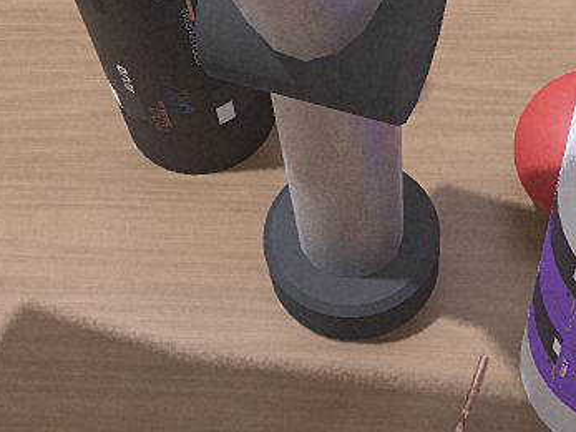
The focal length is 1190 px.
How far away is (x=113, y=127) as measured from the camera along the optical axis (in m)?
0.606

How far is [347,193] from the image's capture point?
44.8 cm

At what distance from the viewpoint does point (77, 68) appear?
0.624m

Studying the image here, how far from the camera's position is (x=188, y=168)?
0.584 m

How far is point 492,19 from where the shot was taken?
615mm

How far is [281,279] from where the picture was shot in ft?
1.713

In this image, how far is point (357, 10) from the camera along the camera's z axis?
338 millimetres
